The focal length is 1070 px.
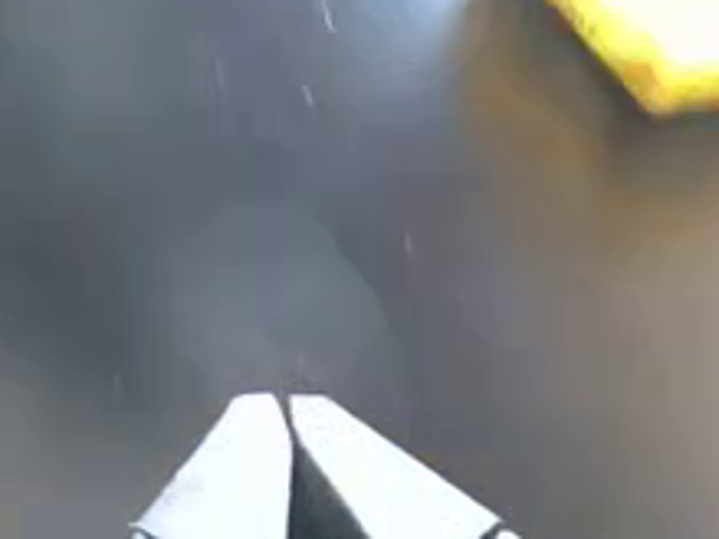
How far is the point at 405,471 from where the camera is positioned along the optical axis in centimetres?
8.7

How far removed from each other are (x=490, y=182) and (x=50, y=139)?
0.149 meters

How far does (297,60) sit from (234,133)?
0.049m

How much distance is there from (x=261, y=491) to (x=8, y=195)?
0.269m

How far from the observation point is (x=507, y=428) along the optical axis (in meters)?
0.301

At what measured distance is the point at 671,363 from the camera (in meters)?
0.329

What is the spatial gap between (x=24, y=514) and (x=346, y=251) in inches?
5.12

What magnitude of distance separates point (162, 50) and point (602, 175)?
0.162 metres

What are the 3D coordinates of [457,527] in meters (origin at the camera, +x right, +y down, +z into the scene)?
(0.007, 0.018, 0.077)

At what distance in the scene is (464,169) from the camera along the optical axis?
0.372 metres

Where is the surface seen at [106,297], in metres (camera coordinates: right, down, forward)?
(-0.074, 0.008, 0.305)

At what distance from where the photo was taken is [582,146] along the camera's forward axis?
39.1cm

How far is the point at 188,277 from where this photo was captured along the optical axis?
12.45 inches

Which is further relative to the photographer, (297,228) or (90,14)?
(90,14)

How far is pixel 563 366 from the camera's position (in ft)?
1.053

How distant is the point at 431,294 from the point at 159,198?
0.297ft

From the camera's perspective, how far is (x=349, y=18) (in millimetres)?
421

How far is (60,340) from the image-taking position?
29.2 cm

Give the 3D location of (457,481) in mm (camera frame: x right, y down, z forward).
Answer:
(24, 55, 287)

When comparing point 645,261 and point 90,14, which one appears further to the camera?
point 90,14
